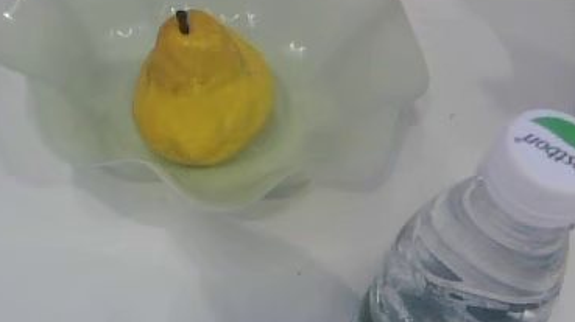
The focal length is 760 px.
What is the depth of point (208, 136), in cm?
37.4
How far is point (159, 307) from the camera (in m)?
0.364
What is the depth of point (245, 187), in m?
0.393
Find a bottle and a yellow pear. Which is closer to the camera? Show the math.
Bottle: pixel (463, 293), depth ≈ 24.5 cm
Yellow pear: pixel (204, 94), depth ≈ 36.3 cm
Compare the depths: 24.5 < 36.3
Closer to the camera: bottle
